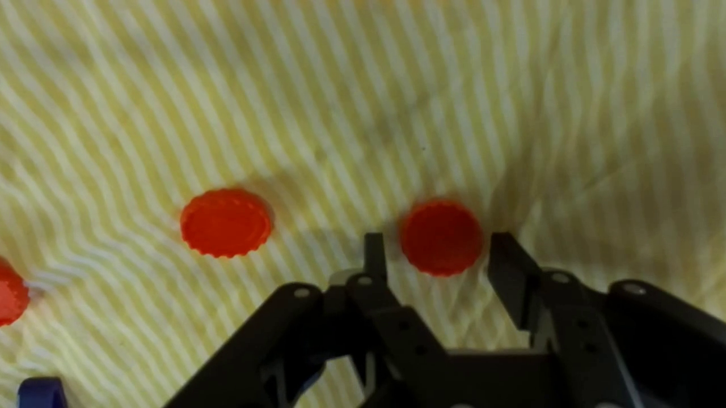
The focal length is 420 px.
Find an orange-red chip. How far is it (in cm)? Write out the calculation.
Location: (225, 217)
Edge pixels: (180, 223), (271, 223)
Span in the image = 271 - 180 = 91 px
Real span: about 3.2 cm
Distance from the camera = focal length * real span / span in the image = 420 * 3.2 / 91 = 14.8 cm
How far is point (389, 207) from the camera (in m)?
0.153
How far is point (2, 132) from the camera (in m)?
0.139
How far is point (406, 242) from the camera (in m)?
0.154
